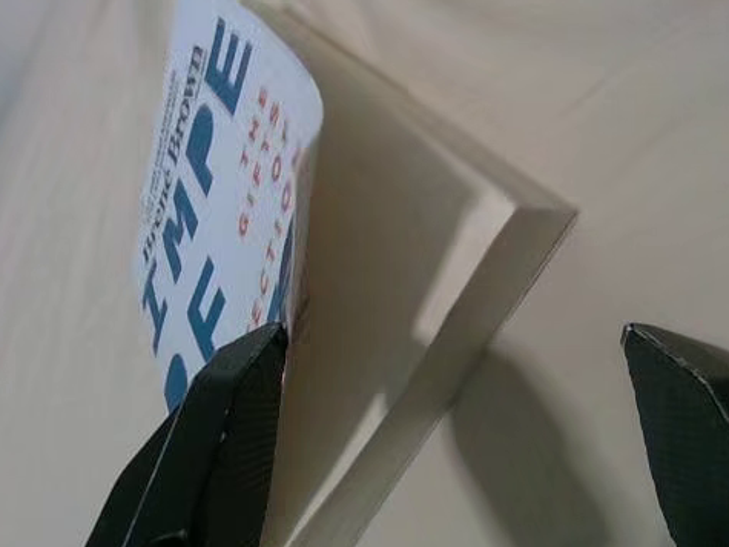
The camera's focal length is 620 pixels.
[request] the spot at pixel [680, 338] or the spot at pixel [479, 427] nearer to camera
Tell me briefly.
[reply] Looks like the spot at pixel [680, 338].
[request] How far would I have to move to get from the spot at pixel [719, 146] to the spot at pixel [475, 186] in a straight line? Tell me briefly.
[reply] About 4.2 cm.
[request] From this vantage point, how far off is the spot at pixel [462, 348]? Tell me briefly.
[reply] It's about 12.1 cm away.
